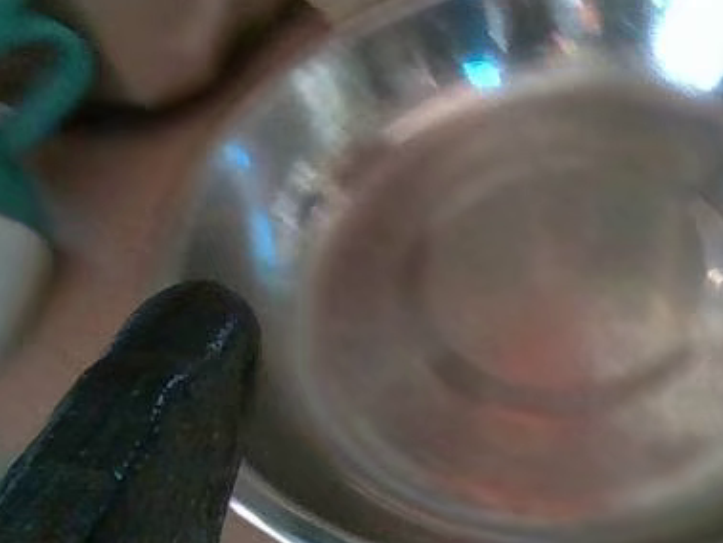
1. Depth estimate for the spot at (196, 90), please.
A) 11.3 cm
B) 5.4 cm
C) 49.6 cm
D) 23.7 cm
D) 23.7 cm
2. How far does the spot at (306, 152) lie from the point of view of this shot?
A) 5.0 cm
B) 20.8 cm
C) 10.2 cm
B) 20.8 cm
3. Less than 5 cm between the lens and the spot at (75, 419)?
A) Yes
B) No
B) No
4. Give me the range from the camera to the spot at (341, 220).
A) 7.4 cm
B) 34.1 cm
C) 20.5 cm
D) 12.3 cm
C) 20.5 cm
5. Depth reading at the spot at (209, 209)?
A) 41.8 cm
B) 28.4 cm
C) 19.3 cm
C) 19.3 cm
6. If you stretched a string from the spot at (196, 90) straight to the spot at (75, 419), how long would it be?
A) 3.8 cm
B) 6.4 cm
C) 10.7 cm
D) 17.9 cm
D) 17.9 cm
